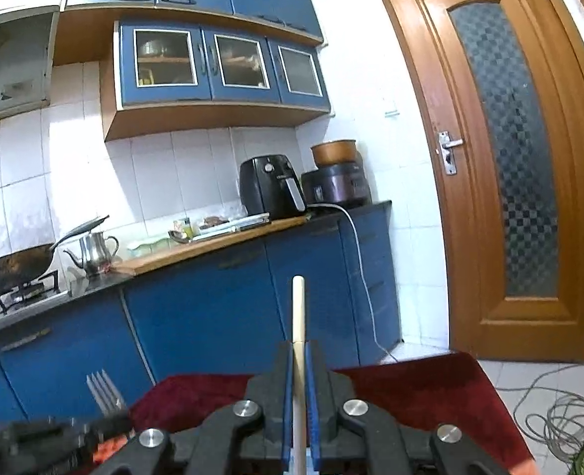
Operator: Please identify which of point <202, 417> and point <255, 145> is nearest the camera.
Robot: Looks like point <202, 417>.
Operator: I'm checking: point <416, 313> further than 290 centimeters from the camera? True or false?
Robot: False
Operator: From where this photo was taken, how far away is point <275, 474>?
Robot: Somewhere near 6 centimeters.
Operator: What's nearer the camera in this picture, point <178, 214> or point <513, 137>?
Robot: The closer one is point <513, 137>.
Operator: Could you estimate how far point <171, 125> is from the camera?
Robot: Around 120 centimeters.
